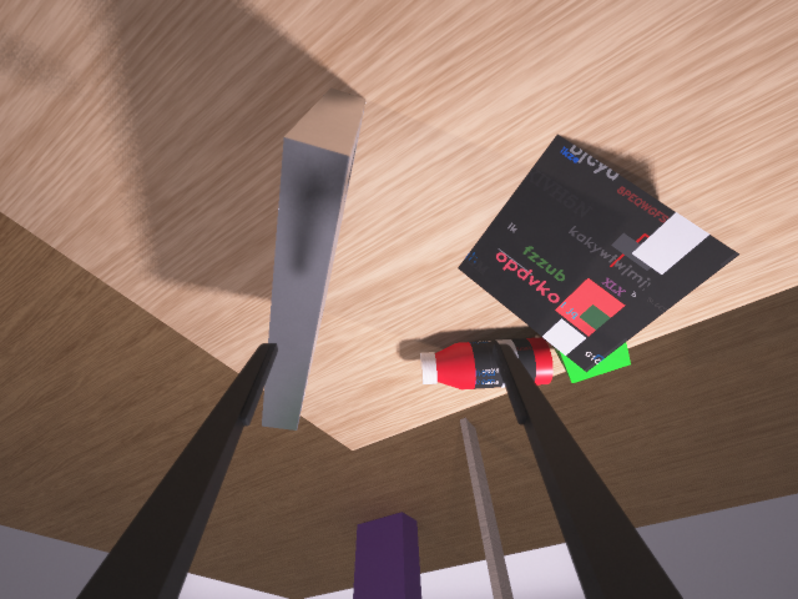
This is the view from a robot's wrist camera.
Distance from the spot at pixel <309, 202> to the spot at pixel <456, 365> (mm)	223
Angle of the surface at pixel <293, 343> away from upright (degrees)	90
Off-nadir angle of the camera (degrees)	38
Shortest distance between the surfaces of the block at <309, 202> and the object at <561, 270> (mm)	100
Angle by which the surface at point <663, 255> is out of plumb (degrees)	55
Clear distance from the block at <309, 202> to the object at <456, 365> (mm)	98
